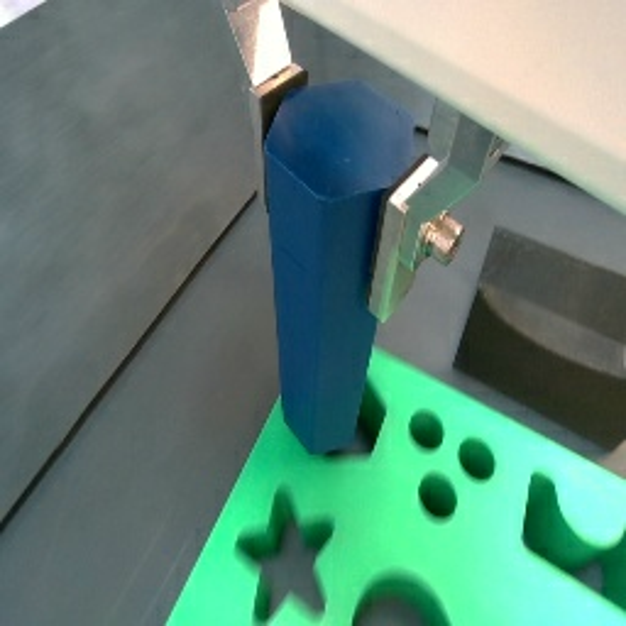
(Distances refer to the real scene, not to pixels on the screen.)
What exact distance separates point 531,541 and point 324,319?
0.194 m

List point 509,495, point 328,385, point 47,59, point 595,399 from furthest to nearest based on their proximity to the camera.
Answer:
point 47,59, point 595,399, point 509,495, point 328,385

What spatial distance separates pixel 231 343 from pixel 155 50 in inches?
8.57

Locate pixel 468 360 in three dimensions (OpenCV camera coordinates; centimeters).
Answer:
(12.8, 2.7, 30.0)

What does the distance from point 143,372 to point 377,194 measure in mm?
279

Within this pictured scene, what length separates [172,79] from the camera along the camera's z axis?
1.190ft

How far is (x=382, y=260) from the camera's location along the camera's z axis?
0.129 metres

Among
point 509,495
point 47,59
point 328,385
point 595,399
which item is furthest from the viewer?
point 47,59

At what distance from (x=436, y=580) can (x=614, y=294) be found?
0.237 m

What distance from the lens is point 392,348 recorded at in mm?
329

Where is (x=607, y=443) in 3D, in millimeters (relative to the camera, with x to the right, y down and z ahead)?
(213, 68, 268)

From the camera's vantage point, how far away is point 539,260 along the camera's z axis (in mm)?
324

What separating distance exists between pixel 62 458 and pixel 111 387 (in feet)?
0.176

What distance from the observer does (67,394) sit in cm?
30.3

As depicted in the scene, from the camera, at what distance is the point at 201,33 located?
391 millimetres

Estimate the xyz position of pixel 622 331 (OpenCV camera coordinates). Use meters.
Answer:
(0.250, 0.009, 0.299)

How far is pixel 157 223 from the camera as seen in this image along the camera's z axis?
35.7 cm

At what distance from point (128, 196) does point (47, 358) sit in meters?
0.120

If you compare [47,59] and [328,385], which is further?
[47,59]

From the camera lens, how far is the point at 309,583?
0.237 meters

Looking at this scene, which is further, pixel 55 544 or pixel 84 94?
pixel 84 94

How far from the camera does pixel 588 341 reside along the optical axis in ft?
1.010

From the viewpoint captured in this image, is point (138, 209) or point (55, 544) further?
point (138, 209)
